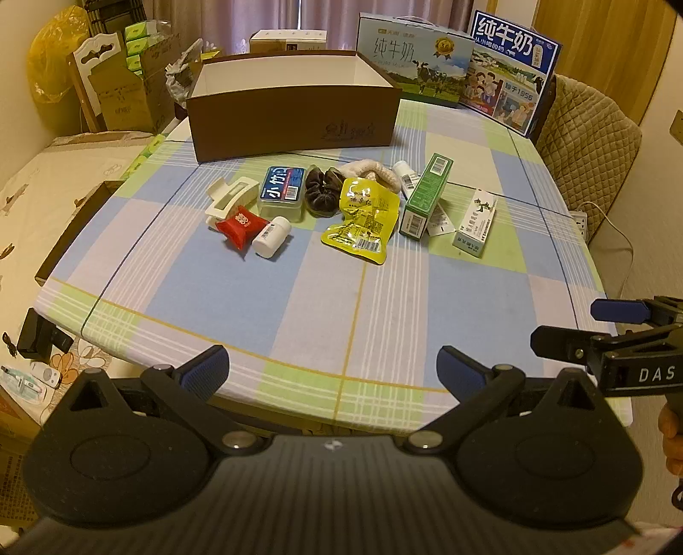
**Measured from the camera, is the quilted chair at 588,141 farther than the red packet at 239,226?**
Yes

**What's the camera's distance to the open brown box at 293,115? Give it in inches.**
17.8 inches.

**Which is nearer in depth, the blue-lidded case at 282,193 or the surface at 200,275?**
The surface at 200,275.

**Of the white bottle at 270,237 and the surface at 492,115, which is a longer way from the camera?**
That would be the surface at 492,115.

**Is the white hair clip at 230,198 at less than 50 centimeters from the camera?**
Yes

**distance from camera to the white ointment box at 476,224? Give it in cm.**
About 38.9 centimeters.

